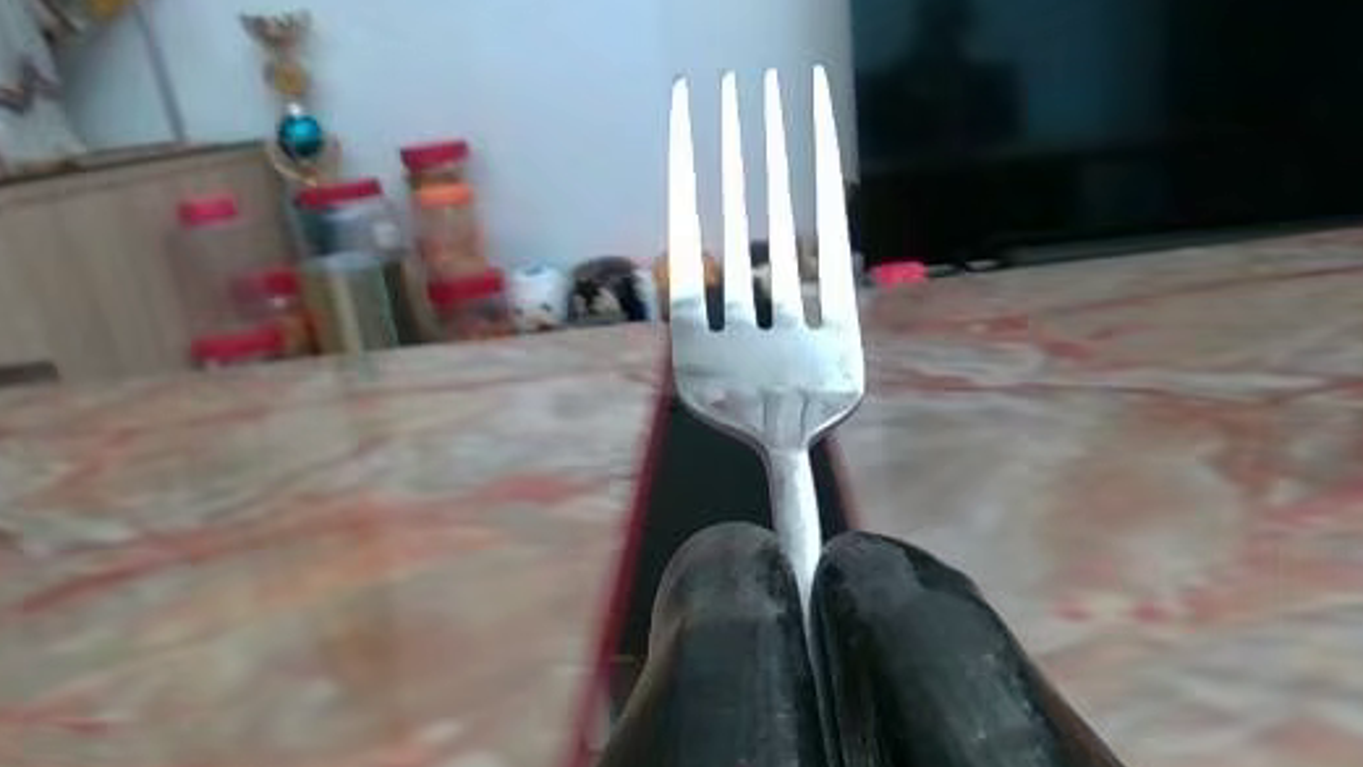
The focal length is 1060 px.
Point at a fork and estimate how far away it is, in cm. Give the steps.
Position in the image: (773, 383)
Opposite edges: (673, 348), (860, 327)
Apparent size = √((860 − 673)² + (348 − 327)²) = 188 px
True size ≈ 2.3 cm
Depth = focal length × true size ÷ apparent size = 1060 × 2.3 ÷ 188 = 13.0 cm
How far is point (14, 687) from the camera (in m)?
0.409
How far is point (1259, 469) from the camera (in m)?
0.457
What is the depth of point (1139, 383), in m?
0.582
